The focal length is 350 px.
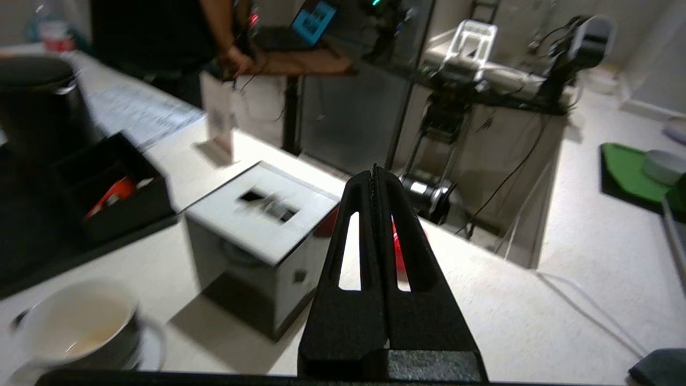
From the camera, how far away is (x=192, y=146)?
2.407 feet

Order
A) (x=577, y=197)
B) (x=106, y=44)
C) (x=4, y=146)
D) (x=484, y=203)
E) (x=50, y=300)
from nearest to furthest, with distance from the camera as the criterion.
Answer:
(x=50, y=300) < (x=4, y=146) < (x=577, y=197) < (x=106, y=44) < (x=484, y=203)

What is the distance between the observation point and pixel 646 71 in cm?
122.0

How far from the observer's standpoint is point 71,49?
906mm

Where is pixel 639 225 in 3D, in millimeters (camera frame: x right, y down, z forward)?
(614, 69, 712)

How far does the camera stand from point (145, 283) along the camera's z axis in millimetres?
472

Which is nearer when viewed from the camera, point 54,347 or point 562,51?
point 54,347

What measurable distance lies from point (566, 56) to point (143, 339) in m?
1.287

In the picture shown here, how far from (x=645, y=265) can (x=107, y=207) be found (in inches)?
34.99

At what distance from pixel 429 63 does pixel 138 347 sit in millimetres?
1506

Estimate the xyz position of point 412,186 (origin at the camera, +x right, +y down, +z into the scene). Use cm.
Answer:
(25.8, -2.3, 132.4)

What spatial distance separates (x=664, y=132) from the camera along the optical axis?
1.117 metres

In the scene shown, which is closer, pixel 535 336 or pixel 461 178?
pixel 535 336

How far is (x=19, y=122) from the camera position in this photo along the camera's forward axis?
0.500 m

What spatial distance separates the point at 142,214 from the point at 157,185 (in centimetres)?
5.2

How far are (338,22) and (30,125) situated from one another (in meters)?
1.397

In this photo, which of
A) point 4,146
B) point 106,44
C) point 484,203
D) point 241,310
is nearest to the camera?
point 241,310

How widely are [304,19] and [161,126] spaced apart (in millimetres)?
1027

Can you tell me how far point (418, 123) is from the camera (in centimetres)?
165.7

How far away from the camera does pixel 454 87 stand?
117.2 cm

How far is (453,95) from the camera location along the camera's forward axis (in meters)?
1.208

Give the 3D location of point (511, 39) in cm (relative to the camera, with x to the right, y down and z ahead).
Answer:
(83.5, -77.3, 173.0)

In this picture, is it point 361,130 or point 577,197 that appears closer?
point 577,197
